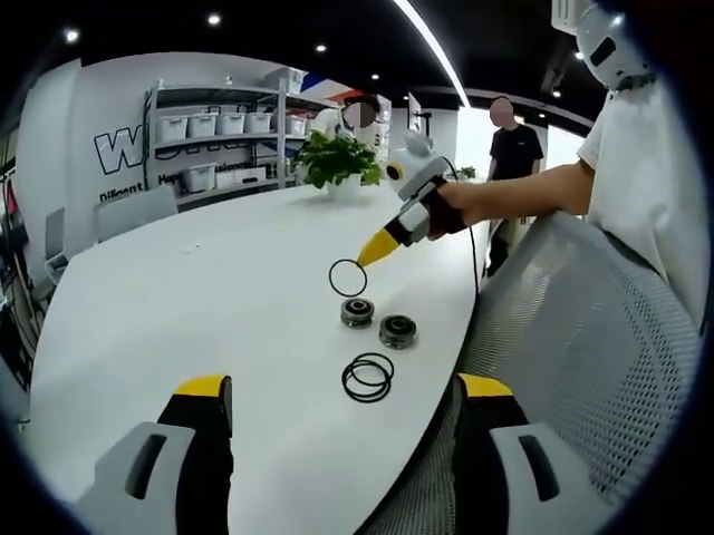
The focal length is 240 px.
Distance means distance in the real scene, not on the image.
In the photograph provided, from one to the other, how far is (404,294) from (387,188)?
1268mm

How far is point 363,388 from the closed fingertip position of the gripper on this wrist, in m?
0.103

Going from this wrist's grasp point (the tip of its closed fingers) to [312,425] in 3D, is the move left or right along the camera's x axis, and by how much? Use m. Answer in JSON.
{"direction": "left", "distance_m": 0.037}

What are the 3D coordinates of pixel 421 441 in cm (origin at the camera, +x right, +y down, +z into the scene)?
(5.8, 14.4, 15.7)

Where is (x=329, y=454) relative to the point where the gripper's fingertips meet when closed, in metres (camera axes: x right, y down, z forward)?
(-0.021, 0.082, 0.027)

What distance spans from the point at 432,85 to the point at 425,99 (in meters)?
0.630

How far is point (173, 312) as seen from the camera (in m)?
0.277

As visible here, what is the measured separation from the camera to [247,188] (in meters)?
2.473

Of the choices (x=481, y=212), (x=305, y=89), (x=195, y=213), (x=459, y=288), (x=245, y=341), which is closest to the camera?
(x=245, y=341)

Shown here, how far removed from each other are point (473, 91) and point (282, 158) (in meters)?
4.189

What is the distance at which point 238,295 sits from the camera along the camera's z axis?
1.082 feet

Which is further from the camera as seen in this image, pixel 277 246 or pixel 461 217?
pixel 277 246

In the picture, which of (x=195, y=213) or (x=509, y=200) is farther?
(x=195, y=213)

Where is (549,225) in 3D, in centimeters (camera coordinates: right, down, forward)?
(28.5, -6.8, 25.0)

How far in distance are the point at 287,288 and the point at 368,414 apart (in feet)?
0.772

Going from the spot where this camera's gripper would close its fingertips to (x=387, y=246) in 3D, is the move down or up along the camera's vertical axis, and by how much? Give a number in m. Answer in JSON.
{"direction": "up", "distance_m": 0.087}

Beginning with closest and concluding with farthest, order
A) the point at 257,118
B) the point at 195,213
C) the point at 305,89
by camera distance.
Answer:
the point at 195,213
the point at 257,118
the point at 305,89

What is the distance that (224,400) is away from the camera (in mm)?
81

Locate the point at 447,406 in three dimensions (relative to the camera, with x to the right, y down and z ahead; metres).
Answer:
(0.094, 0.132, 0.193)

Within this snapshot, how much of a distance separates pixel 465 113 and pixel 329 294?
19.221 feet

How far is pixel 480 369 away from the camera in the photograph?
0.708 ft

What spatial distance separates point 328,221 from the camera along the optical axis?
709 millimetres

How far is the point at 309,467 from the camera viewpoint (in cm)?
13.0

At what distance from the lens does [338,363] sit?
0.231 metres

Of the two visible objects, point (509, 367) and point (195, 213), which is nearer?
point (509, 367)

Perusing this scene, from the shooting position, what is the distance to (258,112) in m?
2.379

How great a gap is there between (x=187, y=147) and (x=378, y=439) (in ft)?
9.171
